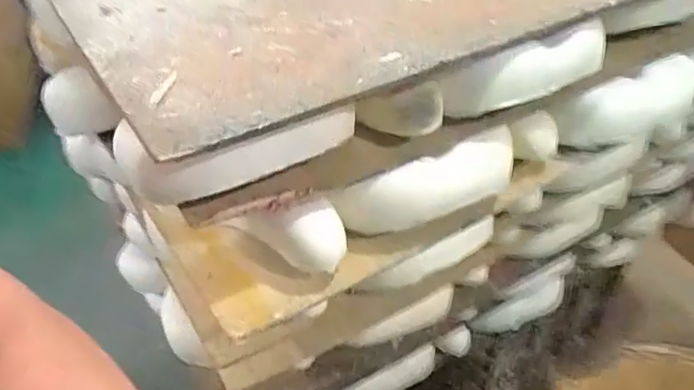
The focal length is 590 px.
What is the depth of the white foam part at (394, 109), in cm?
50.8
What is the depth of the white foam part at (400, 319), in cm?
72.5
